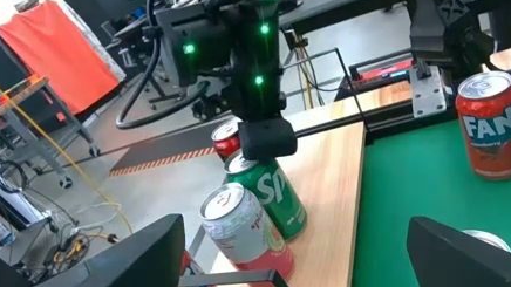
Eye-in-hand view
Q: So in this frame, is the gripper off to the left or the right of the green can at (260, 175)?
A: Right
Q: How should the gripper move laterally to line up with the red Coca-Cola can at (226, 143): to the right or to the left?
A: Left
Q: moving the gripper 30 cm forward: do the fingertips end up past the red Coca-Cola can at (226, 143)?
A: No
